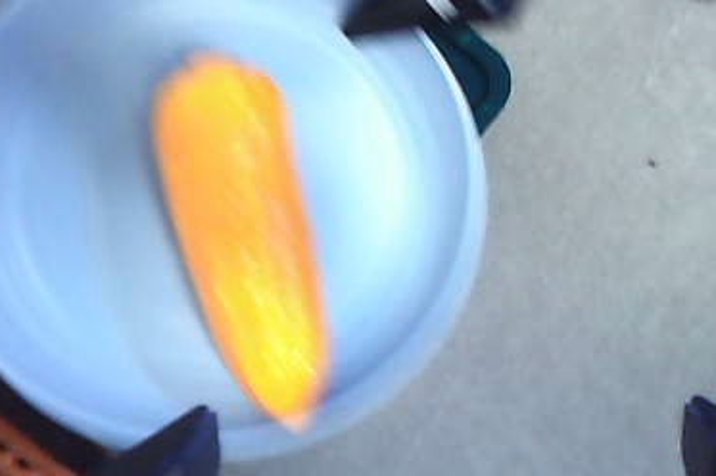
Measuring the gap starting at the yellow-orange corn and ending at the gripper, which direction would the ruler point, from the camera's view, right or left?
right
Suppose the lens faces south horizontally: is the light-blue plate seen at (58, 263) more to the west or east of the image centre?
east
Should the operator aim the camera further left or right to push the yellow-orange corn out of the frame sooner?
right
